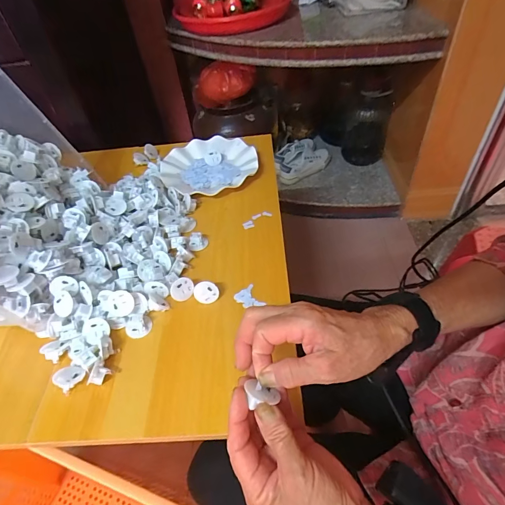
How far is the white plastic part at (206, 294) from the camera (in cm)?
46.0
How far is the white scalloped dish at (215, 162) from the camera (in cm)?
65.9
